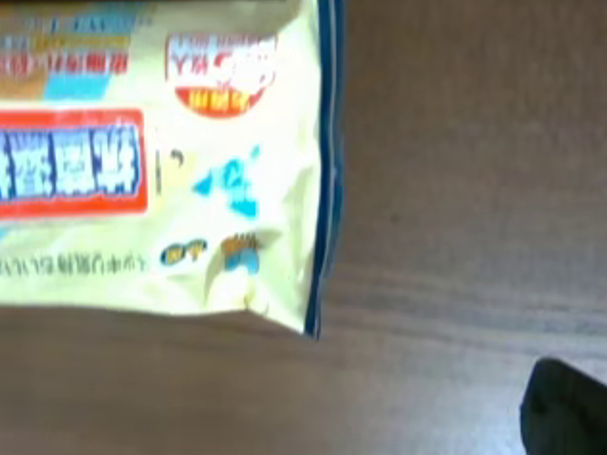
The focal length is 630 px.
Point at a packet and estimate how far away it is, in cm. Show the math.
Position in the image: (72, 154)
Edge pixels: (71, 4), (71, 306)
Size in pixels = 306 - 4 = 302 px
Actual size: about 11.6 cm
Distance from the camera = focal length * actual size / size in pixels = 630 * 11.6 / 302 = 24.2 cm
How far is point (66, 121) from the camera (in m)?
0.219
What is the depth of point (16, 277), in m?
0.240
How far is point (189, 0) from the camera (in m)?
0.237
